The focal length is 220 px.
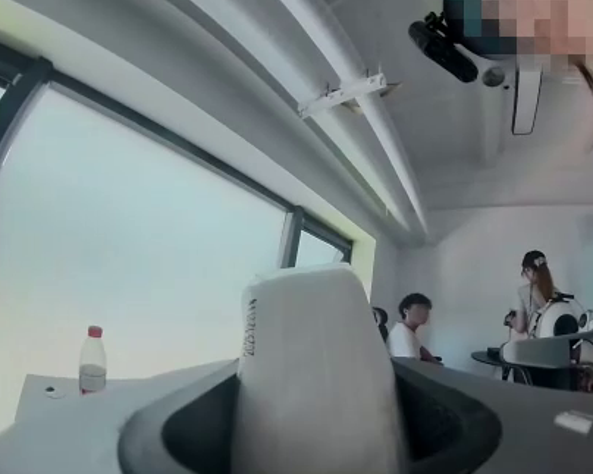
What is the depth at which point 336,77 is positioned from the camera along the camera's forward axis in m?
0.90

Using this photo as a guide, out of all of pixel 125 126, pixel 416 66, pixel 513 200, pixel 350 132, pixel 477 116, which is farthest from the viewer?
pixel 513 200

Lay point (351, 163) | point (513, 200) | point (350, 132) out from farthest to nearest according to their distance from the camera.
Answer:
point (513, 200) > point (351, 163) > point (350, 132)

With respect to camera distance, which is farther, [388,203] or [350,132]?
[388,203]

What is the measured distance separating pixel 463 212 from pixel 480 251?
22.95 inches

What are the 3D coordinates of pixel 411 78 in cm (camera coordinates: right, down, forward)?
(107.9, -156.9, 175.1)

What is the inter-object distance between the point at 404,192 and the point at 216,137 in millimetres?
1539

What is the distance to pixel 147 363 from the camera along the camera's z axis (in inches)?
34.15

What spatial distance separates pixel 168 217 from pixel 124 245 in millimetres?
248

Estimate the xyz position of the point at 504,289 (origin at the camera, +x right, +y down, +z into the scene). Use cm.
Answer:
(239.1, 58.0, 189.3)

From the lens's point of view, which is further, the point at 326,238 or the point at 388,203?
the point at 326,238

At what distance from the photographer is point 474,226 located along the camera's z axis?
2318 mm

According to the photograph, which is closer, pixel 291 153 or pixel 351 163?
pixel 291 153

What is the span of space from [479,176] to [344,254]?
7.430 ft

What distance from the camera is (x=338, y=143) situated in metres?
1.19

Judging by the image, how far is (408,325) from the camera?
1.48 metres

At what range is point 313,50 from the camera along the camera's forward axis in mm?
777

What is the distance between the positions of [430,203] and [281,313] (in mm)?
3300

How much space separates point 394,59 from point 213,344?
2647mm

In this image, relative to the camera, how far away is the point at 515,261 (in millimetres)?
1893

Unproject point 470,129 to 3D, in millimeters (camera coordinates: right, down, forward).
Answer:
(2032, -1327, 2068)

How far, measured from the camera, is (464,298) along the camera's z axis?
2.15 metres

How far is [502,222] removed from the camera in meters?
2.11
